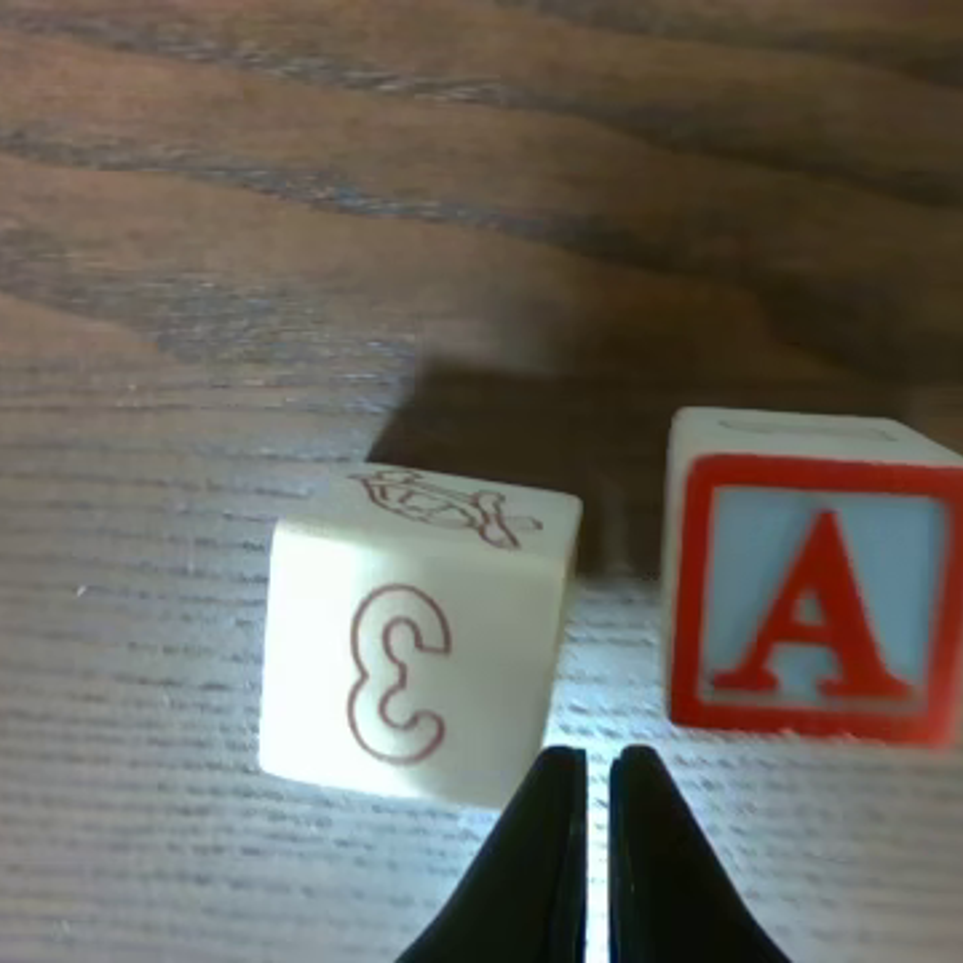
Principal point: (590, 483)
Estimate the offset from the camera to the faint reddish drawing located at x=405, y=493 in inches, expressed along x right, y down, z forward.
[-0.9, 0.1, 4.0]
